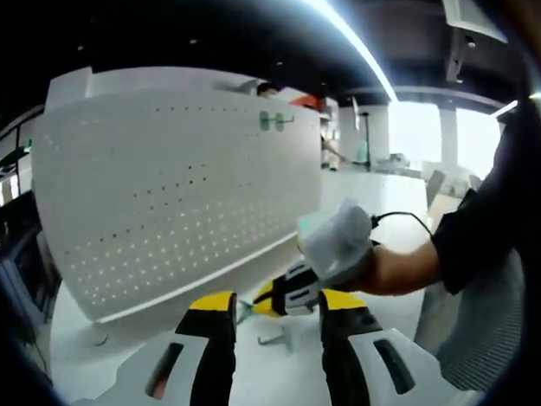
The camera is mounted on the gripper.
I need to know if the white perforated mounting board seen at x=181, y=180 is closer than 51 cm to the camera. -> Yes.
